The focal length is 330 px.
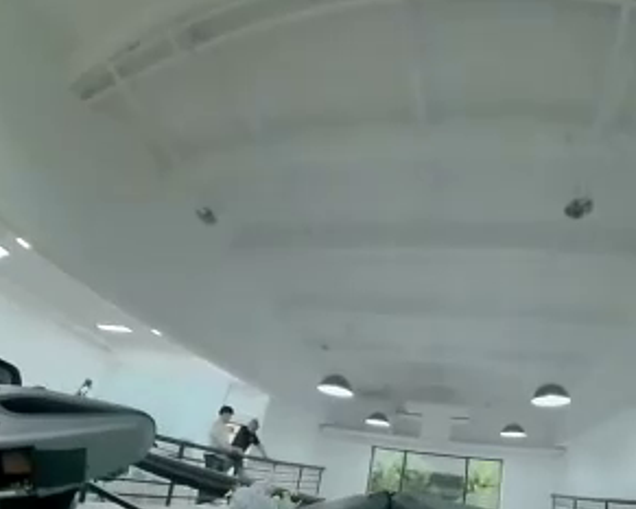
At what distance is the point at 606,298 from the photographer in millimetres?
3143

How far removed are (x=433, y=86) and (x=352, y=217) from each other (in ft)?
5.41

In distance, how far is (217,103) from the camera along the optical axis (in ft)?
9.88

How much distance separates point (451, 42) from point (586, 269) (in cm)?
281.8

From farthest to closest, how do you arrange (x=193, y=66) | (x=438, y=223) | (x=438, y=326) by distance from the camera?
(x=438, y=326) > (x=438, y=223) > (x=193, y=66)

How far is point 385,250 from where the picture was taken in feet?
12.78

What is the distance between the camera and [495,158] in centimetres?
255.8

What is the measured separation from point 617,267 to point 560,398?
1.78 meters

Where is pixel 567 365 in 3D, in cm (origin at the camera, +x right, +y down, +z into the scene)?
(432.5, 179.7, 447.0)

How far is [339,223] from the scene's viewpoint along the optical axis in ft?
12.46

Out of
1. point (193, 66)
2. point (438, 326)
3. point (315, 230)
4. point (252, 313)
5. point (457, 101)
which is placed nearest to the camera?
point (457, 101)

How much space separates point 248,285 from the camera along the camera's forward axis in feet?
17.05

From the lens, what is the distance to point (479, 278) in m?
3.73

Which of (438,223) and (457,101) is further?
(438,223)

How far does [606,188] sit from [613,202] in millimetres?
181

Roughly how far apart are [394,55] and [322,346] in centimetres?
508.2

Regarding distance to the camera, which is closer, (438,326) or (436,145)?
(436,145)

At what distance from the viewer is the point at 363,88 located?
2536mm

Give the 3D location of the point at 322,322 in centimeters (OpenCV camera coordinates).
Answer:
(5.4, 112.5, 552.9)

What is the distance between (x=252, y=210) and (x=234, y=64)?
1.69 metres

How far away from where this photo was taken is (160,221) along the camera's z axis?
4415mm

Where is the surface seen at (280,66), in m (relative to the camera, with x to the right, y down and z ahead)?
(-0.329, -1.471, 2.588)
